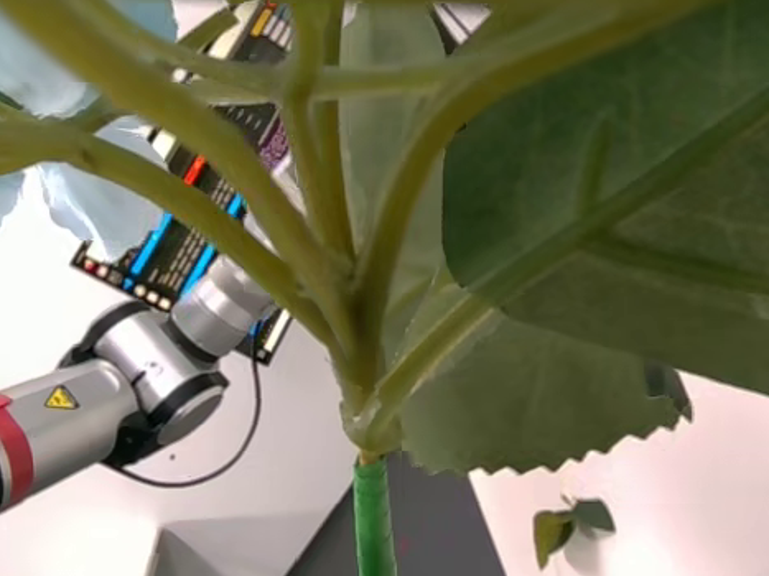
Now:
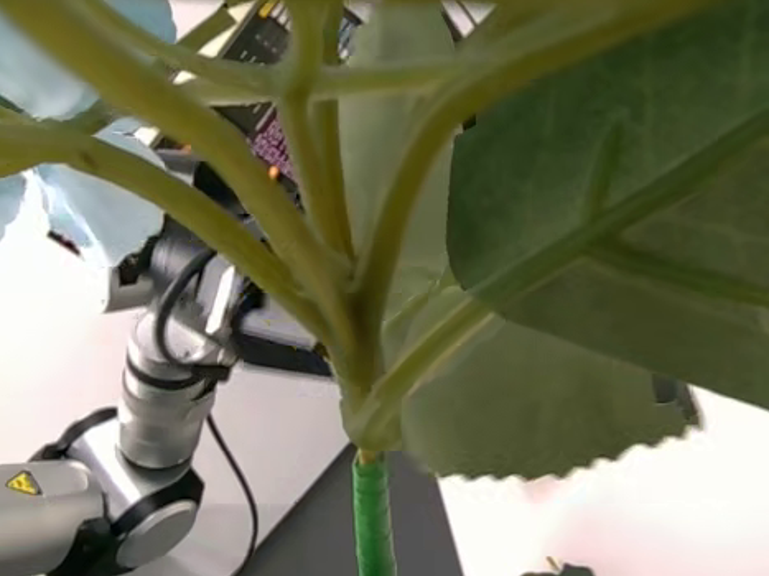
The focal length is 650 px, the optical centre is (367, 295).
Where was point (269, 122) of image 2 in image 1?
[271, 134]
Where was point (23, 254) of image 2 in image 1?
[49, 285]
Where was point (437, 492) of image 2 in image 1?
[470, 481]
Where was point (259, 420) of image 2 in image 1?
[290, 429]
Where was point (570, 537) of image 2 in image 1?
[581, 474]
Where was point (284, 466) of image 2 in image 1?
[319, 472]
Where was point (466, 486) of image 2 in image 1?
hidden
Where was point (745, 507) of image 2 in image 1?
[735, 419]
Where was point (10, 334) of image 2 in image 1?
[43, 365]
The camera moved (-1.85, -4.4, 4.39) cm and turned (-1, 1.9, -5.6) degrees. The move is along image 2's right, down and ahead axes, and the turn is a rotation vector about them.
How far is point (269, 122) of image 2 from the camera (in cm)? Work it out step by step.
Same point in image 1: (271, 134)
Lens distortion: small
Without the rotation = (271, 134) rotated by (1, -1.9, 5.6) degrees = (265, 111)
Disparity in y = 111 - 122 = -11 px
Pixels from centre = 111 - 295 = -184 px
Depth = (focal length * move down - pixels from centre * move ahead) / disparity = (650 * (-4.4) - (-184) * 4.39) / (-11) = (-2860 - (-807.76)) / (-11) = -2052.24 / (-11) = 186.6 cm
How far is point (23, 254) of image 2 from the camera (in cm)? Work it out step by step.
Same point in image 1: (49, 285)
Lens distortion: small
Without the rotation = (49, 285) rotated by (1, -1.9, 5.6) degrees = (25, 241)
Disparity in y = 241 - 254 = -13 px
Pixels from centre = 241 - 295 = -54 px
Depth = (focal length * move down - pixels from centre * move ahead) / disparity = (650 * (-4.4) - (-54) * 4.39) / (-13) = (-2860 - (-237.06)) / (-13) = -2622.94 / (-13) = 201.8 cm
